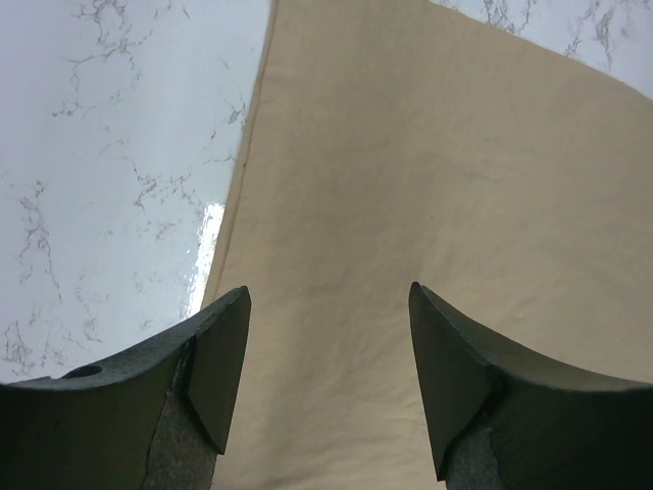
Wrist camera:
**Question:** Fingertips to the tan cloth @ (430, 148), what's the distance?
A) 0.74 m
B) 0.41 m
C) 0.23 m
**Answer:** C

